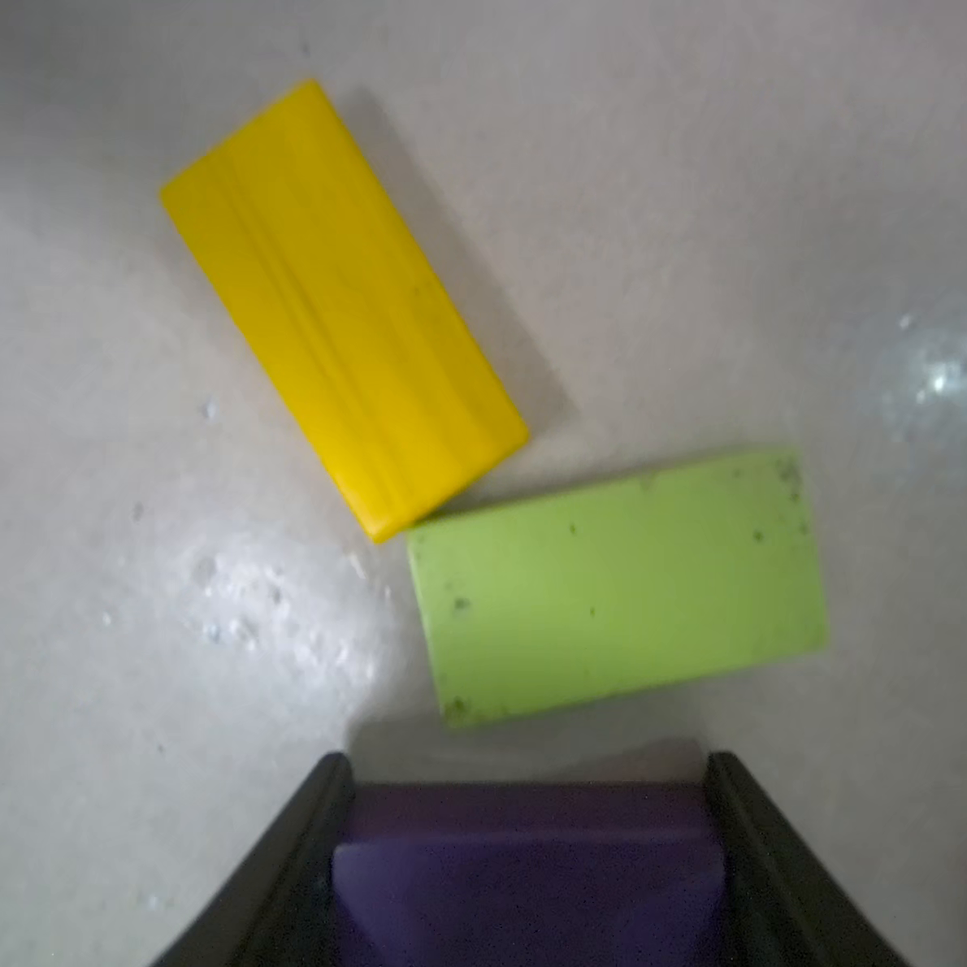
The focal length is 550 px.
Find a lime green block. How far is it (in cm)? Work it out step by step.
Pixel: (650, 580)
Edge pixels: (425, 629), (813, 544)
Size in pixels = √((813 − 425)² + (629 − 544)²) = 397 px
Actual size ≈ 6.0 cm
Depth = focal length × actual size ÷ size in pixels = 550 × 6.0 ÷ 397 = 8.3 cm
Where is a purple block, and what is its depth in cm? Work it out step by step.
Pixel: (482, 878)
Edge pixels: (333, 879), (724, 879)
Size in pixels = 724 − 333 = 391 px
Actual size ≈ 5.7 cm
Depth = focal length × actual size ÷ size in pixels = 550 × 5.7 ÷ 391 = 8.0 cm
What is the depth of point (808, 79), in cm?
9.1
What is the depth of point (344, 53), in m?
0.09
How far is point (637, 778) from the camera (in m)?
0.10
